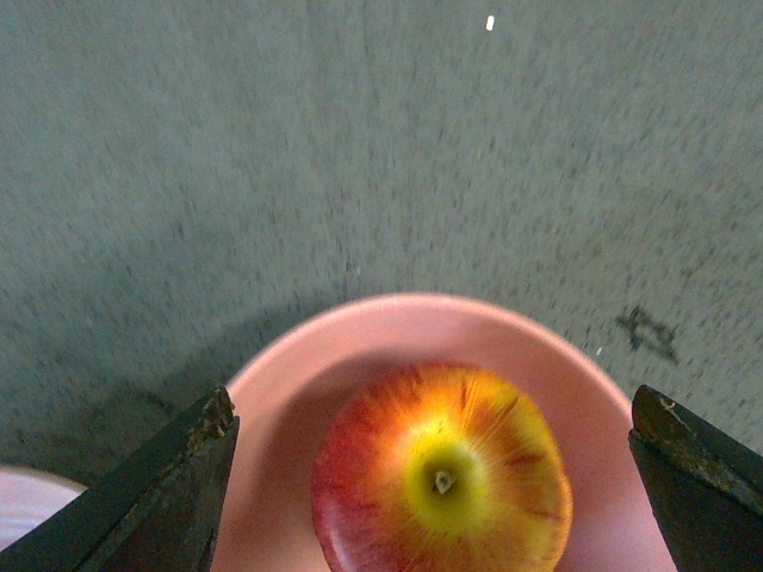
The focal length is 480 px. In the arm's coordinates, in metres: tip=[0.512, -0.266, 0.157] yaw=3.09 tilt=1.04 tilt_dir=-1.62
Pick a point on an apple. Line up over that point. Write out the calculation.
Apple: at (441, 476)
Spot straight below the gripper: (414, 417)
Error right in the picture ≈ 0.007 m
Error up in the picture ≈ -0.014 m
Picture right, in the arm's axes = (cos(yaw), sin(yaw)) = (cos(3.09), sin(3.09)) = (-0.999, 0.052)
Picture up, in the arm's axes = (-sin(yaw), cos(yaw)) = (-0.052, -0.999)
Move = error right × picture right + error up × picture up = 0.007 × (-0.999, 0.052) + (-0.014) × (-0.052, -0.999) = (-0.006, 0.014) m
Target = tip + move = (0.512, -0.266) + (-0.006, 0.014) = (0.506, -0.252) m
Distance to move = √((-0.006)² + 0.014²) = 0.015 m
Lined up already (within 0.02 m)? 0.015 < 0.02, so yes
